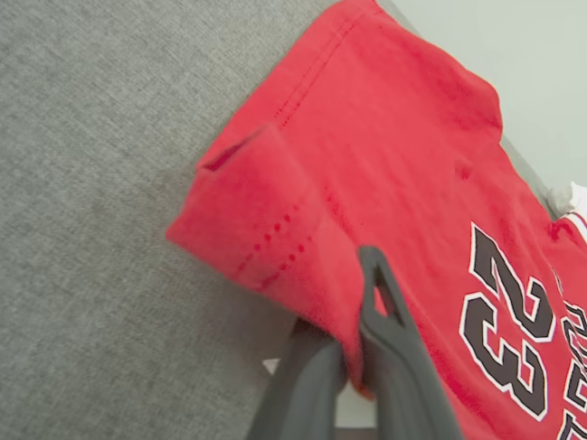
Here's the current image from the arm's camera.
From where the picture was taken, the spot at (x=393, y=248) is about 19cm away.
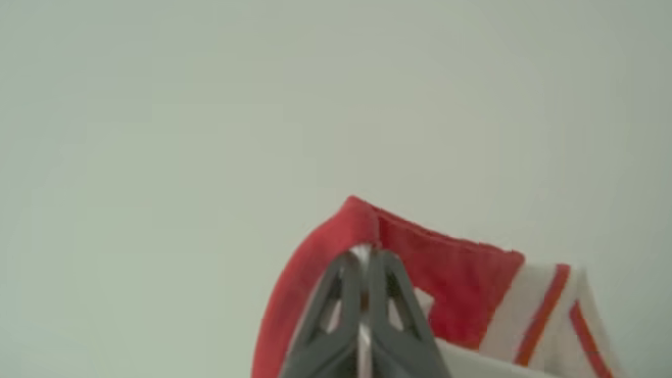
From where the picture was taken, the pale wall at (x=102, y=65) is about 51cm away.
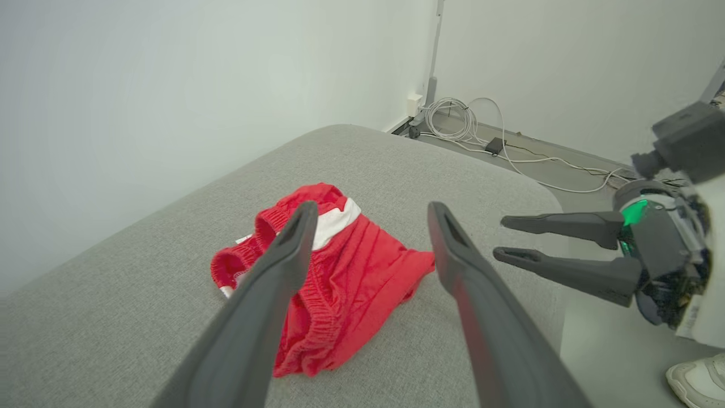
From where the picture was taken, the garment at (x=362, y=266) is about 23cm away.
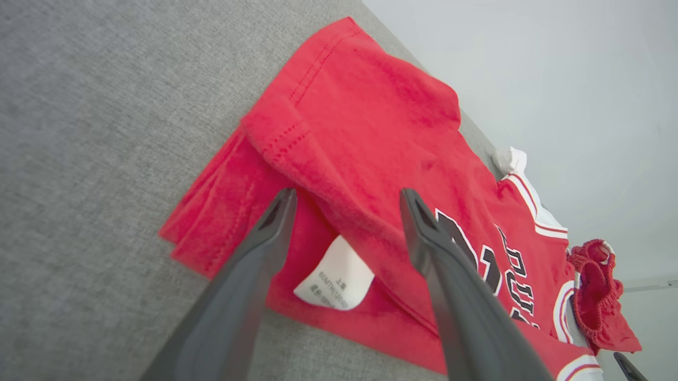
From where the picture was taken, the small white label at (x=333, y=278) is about 10cm away.
